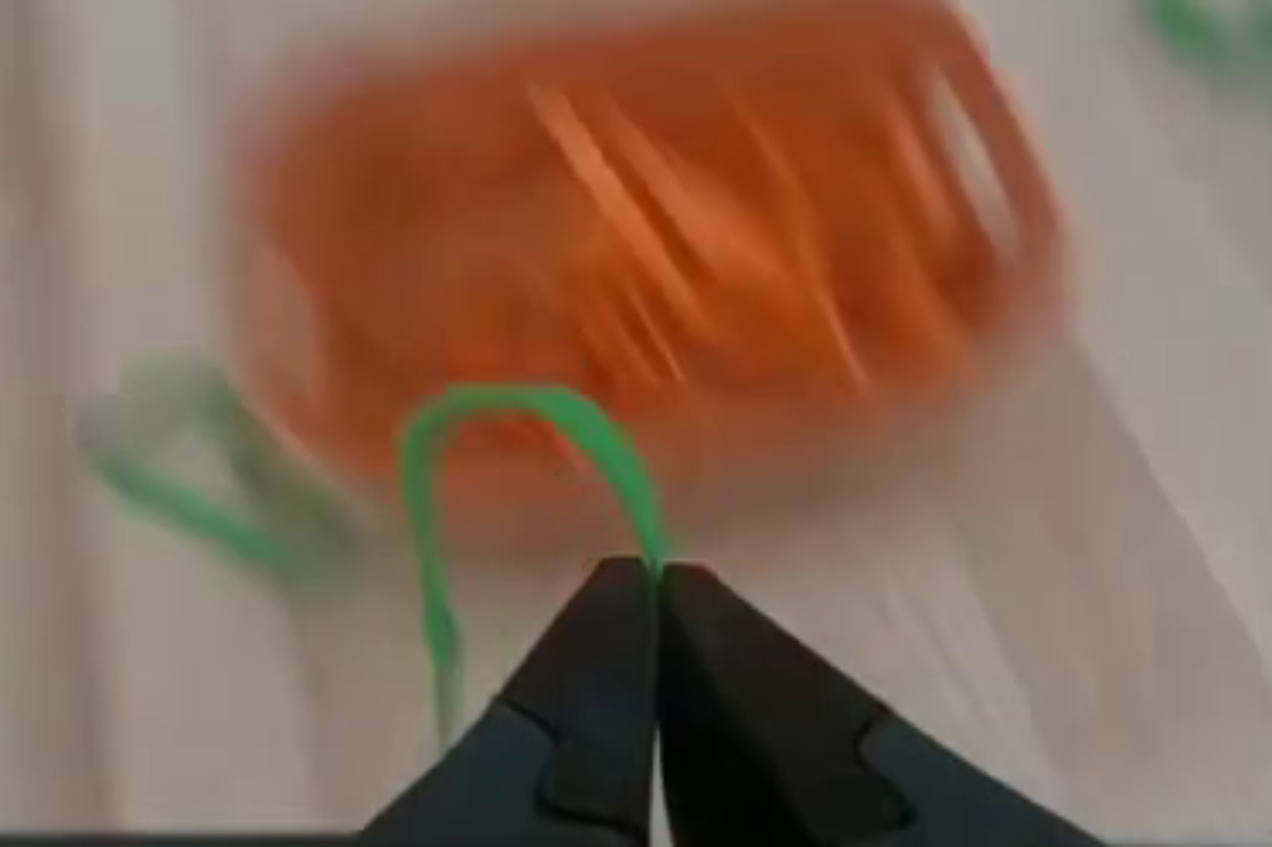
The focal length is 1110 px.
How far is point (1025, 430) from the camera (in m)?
0.248
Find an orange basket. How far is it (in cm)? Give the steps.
Pixel: (658, 205)
Endpoints: (247, 341), (1031, 155)
Span in the image = √((1031 - 247)² + (341 - 155)²) = 806 px
Actual span ≈ 15.8 cm
Depth = focal length · actual span / span in the image = 1110 · 15.8 / 806 = 21.8 cm
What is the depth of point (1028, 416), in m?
0.249
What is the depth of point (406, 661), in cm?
23.8
